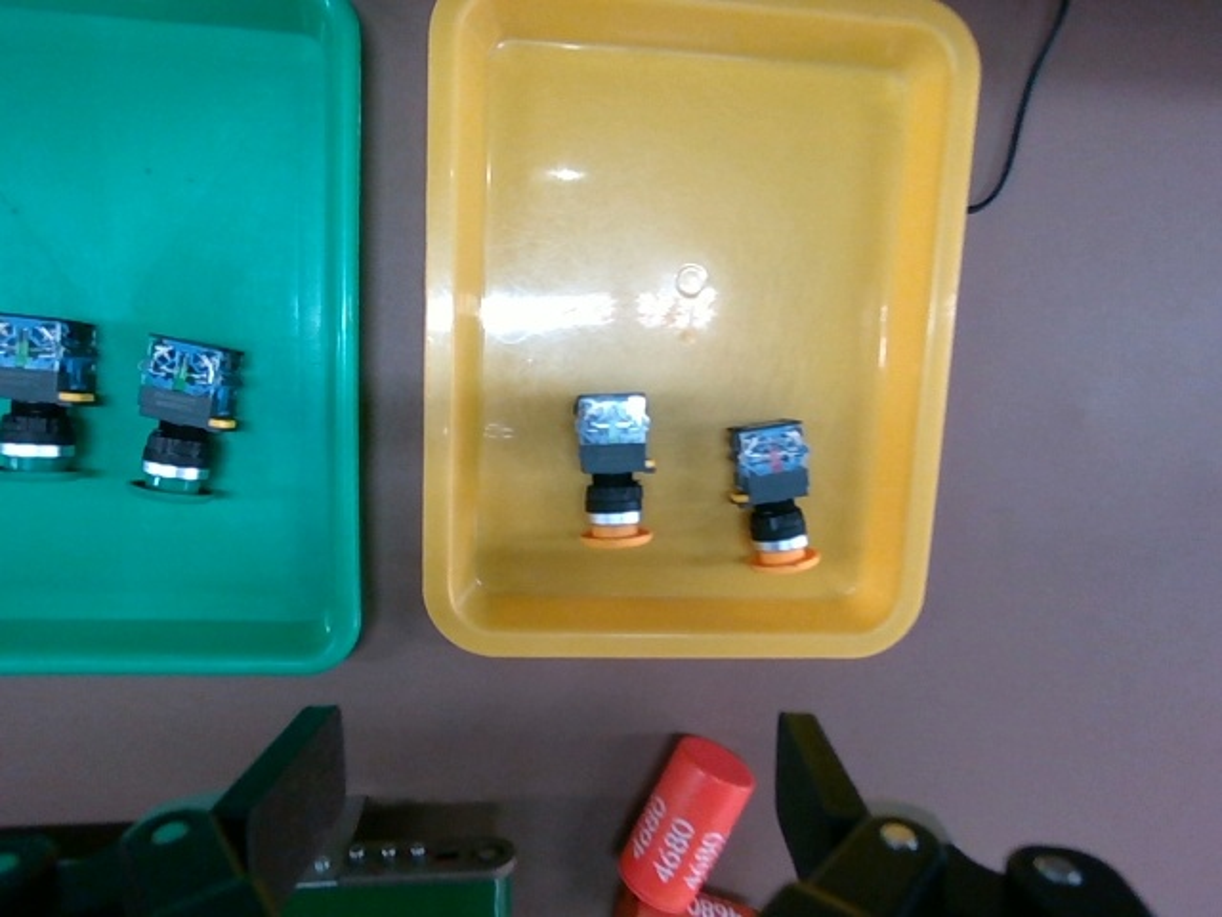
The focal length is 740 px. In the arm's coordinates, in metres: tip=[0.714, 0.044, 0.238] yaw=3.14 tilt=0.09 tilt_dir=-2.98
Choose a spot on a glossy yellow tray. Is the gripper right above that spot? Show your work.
Glossy yellow tray: pixel (697, 201)
Where the gripper would land: (551, 528)
Error right in the picture ≈ 0.079 m
Error up in the picture ≈ 0.171 m
Picture right, in the arm's axes = (cos(yaw), sin(yaw)) = (cos(3.14), sin(3.14)) = (-1.000, 0.002)
Picture up, in the arm's axes = (-sin(yaw), cos(yaw)) = (-0.002, -1.000)
Move = error right * picture right + error up * picture up = 0.079 * (-1.000, 0.002) + 0.171 * (-0.002, -1.000) = (-0.079, -0.171) m
New position = tip + move = (0.714, 0.044) + (-0.079, -0.171) = (0.635, -0.127) m
Length of the move = sqrt((-0.079)^2 + (-0.171)^2) = 0.188 m
Lined up (within 0.02 m)? 0.188 >= 0.02, so no
